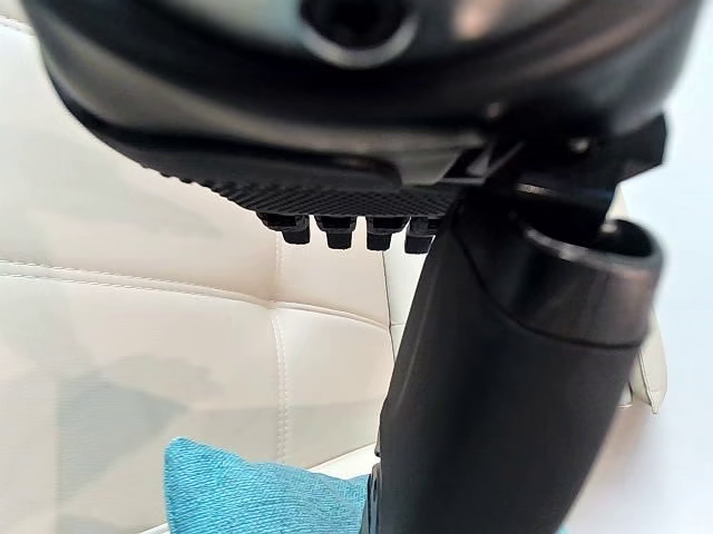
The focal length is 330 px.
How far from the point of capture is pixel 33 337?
0.653ft

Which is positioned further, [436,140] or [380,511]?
[380,511]

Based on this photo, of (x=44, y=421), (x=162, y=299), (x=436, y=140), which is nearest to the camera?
(x=436, y=140)

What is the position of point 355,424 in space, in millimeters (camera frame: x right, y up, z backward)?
(-18, -169, -403)

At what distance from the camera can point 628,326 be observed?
0.05 m

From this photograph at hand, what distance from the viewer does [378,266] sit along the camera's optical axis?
1.740 ft

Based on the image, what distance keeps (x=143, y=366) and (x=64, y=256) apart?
0.09m

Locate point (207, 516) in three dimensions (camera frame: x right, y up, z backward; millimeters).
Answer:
(-69, -98, -141)

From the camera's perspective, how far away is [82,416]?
0.21 meters

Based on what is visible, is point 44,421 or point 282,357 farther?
point 282,357

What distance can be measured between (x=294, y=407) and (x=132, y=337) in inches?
6.39

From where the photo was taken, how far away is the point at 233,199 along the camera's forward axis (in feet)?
0.26

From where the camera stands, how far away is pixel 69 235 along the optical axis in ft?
0.73

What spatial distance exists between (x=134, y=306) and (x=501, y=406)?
0.27m

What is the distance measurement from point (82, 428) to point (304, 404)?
0.601 ft

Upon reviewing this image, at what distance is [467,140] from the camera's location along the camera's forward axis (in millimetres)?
48

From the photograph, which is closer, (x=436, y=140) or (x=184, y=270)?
(x=436, y=140)

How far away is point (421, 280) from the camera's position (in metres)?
0.07

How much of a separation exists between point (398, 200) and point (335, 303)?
1.196ft

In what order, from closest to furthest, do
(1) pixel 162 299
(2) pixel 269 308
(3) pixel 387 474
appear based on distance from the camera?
(3) pixel 387 474 → (1) pixel 162 299 → (2) pixel 269 308

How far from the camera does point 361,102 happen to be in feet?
0.14

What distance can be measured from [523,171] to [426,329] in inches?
1.19

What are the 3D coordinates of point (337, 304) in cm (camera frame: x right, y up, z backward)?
(-4.4, -2.5, -43.1)
